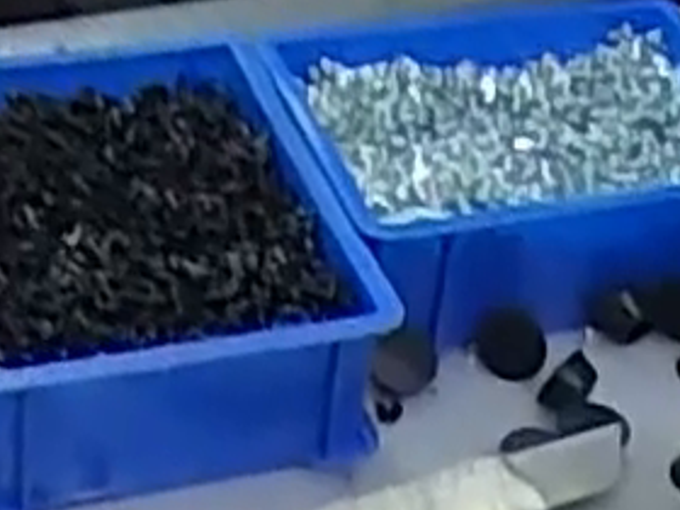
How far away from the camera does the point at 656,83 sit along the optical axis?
70.5 centimetres

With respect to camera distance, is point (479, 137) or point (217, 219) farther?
point (479, 137)

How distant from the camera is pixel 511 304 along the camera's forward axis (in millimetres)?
632

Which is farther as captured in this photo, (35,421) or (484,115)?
(484,115)

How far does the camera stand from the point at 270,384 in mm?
550

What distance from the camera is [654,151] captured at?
2.249ft

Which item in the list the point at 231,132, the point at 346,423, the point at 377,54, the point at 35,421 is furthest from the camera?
the point at 377,54

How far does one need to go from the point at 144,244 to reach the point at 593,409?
0.550 ft

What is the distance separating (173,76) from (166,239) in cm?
10.5

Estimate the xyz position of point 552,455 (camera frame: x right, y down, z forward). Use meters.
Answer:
(0.072, 0.068, 0.564)

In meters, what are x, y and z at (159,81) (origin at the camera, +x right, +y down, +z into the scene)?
(-0.072, -0.069, 0.664)

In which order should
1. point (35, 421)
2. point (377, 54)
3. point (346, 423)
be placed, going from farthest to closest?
point (377, 54), point (346, 423), point (35, 421)

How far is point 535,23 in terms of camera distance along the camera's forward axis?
717 millimetres

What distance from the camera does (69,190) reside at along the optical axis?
601mm

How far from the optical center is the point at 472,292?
2.037 feet

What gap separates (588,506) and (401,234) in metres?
0.112

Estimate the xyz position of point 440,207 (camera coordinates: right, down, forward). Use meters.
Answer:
(0.037, -0.017, 0.610)

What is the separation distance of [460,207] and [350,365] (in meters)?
0.093

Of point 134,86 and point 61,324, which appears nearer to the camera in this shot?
point 61,324

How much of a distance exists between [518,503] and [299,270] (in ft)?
0.348

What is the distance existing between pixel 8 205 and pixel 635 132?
0.264 metres

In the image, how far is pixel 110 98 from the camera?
65.2cm

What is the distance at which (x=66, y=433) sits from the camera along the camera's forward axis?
0.535m
